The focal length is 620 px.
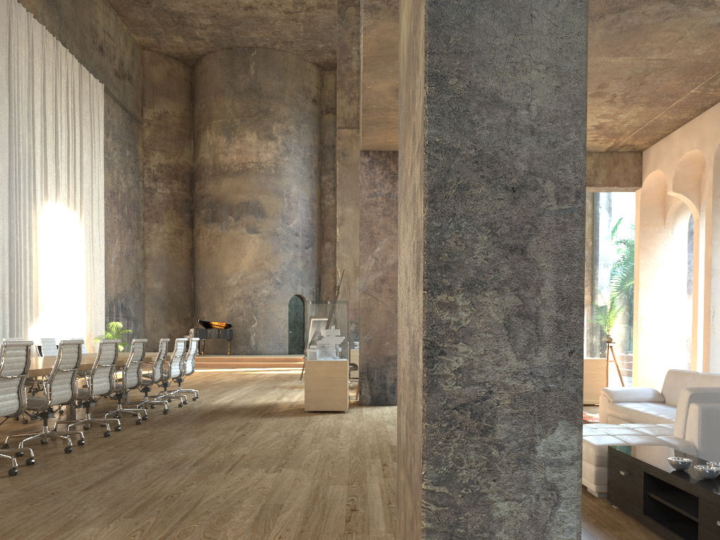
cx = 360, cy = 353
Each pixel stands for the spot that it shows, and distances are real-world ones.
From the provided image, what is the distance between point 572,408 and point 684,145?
26.0ft

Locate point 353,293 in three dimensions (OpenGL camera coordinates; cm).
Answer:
(-18, 158, -1631)

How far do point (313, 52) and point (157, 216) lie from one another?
8.41 m

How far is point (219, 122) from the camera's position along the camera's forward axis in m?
22.8

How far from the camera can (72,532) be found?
3341mm

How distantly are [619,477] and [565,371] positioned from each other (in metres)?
2.42

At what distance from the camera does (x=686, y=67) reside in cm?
638

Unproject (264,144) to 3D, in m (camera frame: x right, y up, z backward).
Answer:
(-3.49, 7.67, -22.66)

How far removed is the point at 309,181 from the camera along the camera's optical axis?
77.9 ft

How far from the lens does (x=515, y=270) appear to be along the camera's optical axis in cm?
170

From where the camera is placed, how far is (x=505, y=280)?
1.70m

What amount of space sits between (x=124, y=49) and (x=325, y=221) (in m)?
9.11

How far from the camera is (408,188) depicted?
2233mm

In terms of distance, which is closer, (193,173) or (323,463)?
(323,463)

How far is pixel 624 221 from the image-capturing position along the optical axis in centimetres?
3753

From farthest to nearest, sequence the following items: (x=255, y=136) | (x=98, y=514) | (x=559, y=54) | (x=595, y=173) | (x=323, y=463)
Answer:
(x=255, y=136) > (x=595, y=173) > (x=323, y=463) > (x=98, y=514) > (x=559, y=54)

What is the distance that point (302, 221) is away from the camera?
925 inches

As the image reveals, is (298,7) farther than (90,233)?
Yes

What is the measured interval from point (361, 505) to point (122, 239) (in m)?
19.4

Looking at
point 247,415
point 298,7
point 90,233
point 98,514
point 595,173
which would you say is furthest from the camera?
point 298,7

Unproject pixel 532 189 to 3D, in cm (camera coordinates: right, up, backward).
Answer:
(47, 45, -169)

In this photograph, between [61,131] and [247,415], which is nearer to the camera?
[247,415]

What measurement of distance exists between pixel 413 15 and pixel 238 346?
70.1 ft
